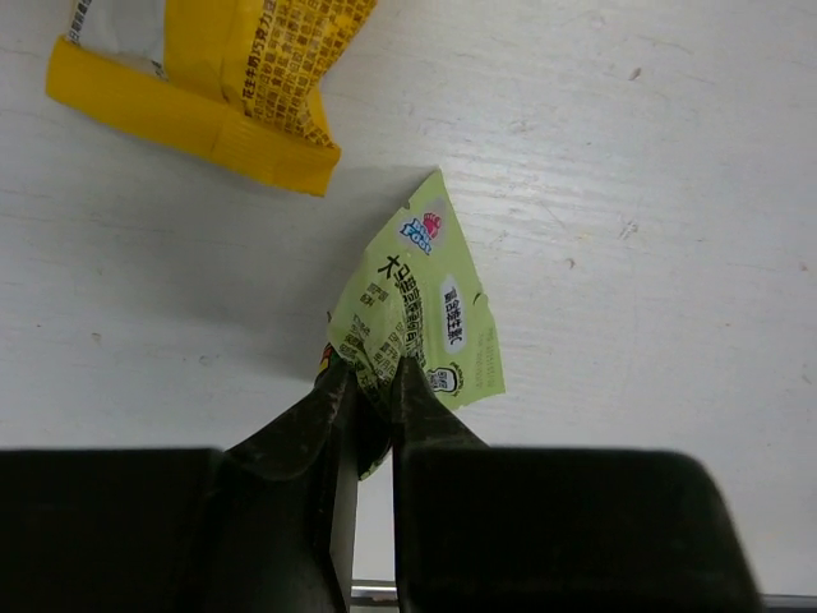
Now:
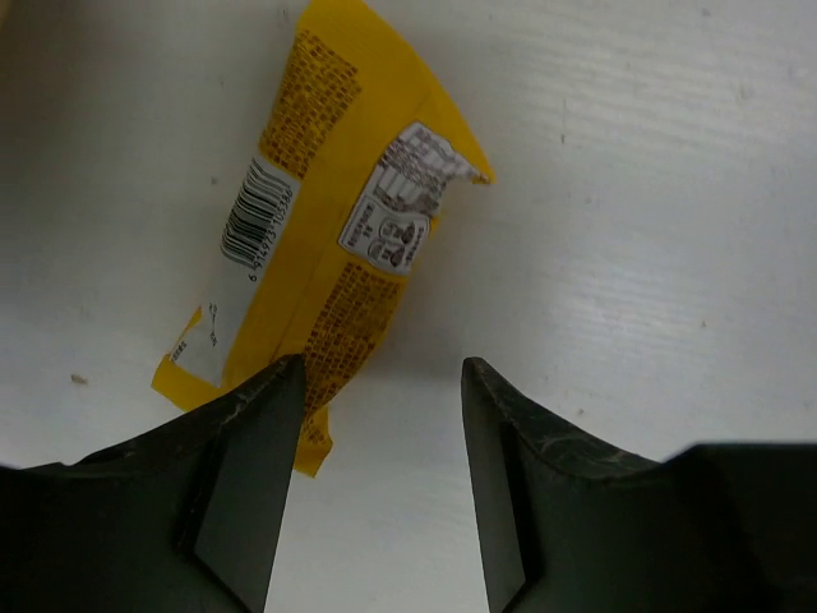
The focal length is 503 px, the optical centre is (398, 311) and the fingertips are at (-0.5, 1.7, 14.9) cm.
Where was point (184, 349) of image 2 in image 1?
[85, 17]
